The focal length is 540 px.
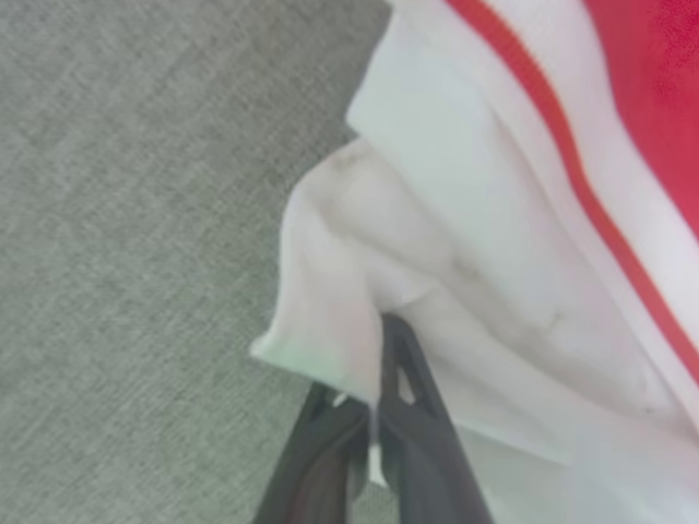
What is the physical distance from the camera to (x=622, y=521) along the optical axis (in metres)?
0.102

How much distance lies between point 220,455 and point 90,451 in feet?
0.097

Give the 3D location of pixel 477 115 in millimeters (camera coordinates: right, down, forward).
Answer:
(22, -25, 91)

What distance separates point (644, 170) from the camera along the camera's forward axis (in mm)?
91

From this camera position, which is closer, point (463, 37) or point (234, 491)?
point (463, 37)

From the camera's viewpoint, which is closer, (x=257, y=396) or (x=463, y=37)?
(x=463, y=37)

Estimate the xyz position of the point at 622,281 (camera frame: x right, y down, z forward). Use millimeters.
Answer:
(50, 3, 94)

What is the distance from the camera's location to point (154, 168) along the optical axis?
0.354ft

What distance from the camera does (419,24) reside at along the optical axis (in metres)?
0.091

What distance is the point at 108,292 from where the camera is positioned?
0.373 ft

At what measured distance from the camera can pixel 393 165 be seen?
9.7 cm

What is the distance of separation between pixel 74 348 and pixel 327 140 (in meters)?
0.069

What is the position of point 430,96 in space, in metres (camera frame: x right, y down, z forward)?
(0.014, -0.028, 0.093)

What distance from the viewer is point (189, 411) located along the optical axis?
116mm

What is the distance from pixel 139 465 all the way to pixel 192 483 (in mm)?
12

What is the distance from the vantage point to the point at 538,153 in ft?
0.297

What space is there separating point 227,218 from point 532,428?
73 mm

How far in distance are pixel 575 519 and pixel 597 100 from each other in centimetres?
8.3

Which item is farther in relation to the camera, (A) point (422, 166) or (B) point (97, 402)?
(B) point (97, 402)

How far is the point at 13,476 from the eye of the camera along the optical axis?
125 mm
